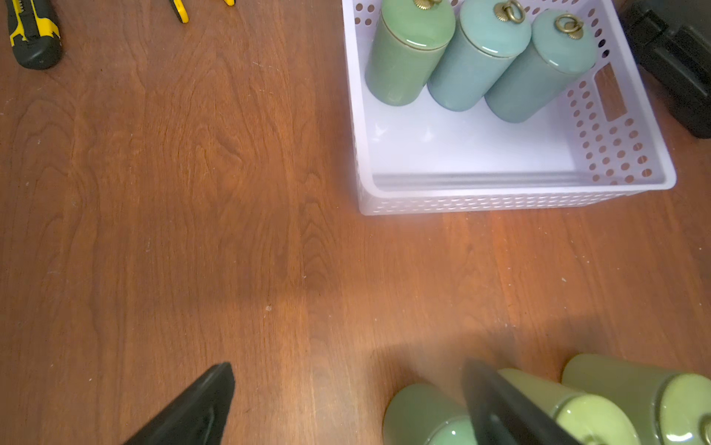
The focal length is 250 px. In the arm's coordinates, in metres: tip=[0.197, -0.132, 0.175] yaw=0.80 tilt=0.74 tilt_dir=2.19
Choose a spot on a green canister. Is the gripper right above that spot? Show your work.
Green canister: pixel (586, 414)
Where the gripper would land: (324, 323)
Error right in the picture: about 0.189 m
Error up in the picture: about -0.055 m
Picture right, in the arm's axes = (cos(yaw), sin(yaw)) = (cos(0.80), sin(0.80)) = (0.697, 0.717)
Picture up, in the arm's axes = (-sin(yaw), cos(yaw)) = (-0.717, 0.697)
Move = error right * picture right + error up * picture up = 0.189 * (0.697, 0.717) + (-0.055) * (-0.717, 0.697) = (0.171, 0.097) m
Target = tip + move = (0.197, -0.132) + (0.171, 0.097) = (0.368, -0.035) m
Distance to move = sqrt(0.171^2 + 0.097^2) = 0.197 m
Lined up (within 0.02 m)? 0.197 >= 0.02, so no
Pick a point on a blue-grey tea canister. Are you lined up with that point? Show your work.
Blue-grey tea canister: pixel (559, 56)
Where the gripper would land: (324, 323)
Error right in the picture: about 0.236 m
Error up in the picture: about 0.254 m
Picture right, in the arm's axes = (cos(yaw), sin(yaw)) = (cos(0.80), sin(0.80)) = (0.697, 0.717)
Picture up, in the arm's axes = (-sin(yaw), cos(yaw)) = (-0.717, 0.697)
Move = error right * picture right + error up * picture up = 0.236 * (0.697, 0.717) + 0.254 * (-0.717, 0.697) = (-0.018, 0.346) m
Target = tip + move = (0.197, -0.132) + (-0.018, 0.346) = (0.179, 0.214) m
Distance to move = sqrt((-0.018)^2 + 0.346^2) = 0.346 m
Lined up (within 0.02 m)? 0.346 >= 0.02, so no
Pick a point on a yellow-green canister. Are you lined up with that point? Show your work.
Yellow-green canister: pixel (416, 23)
Where the gripper would land: (324, 323)
Error right in the picture: about 0.076 m
Error up in the picture: about 0.265 m
Picture right, in the arm's axes = (cos(yaw), sin(yaw)) = (cos(0.80), sin(0.80)) = (0.697, 0.717)
Picture up, in the arm's axes = (-sin(yaw), cos(yaw)) = (-0.717, 0.697)
Move = error right * picture right + error up * picture up = 0.076 * (0.697, 0.717) + 0.265 * (-0.717, 0.697) = (-0.137, 0.239) m
Target = tip + move = (0.197, -0.132) + (-0.137, 0.239) = (0.060, 0.107) m
Distance to move = sqrt((-0.137)^2 + 0.239^2) = 0.275 m
Lined up (within 0.02 m)? 0.275 >= 0.02, so no
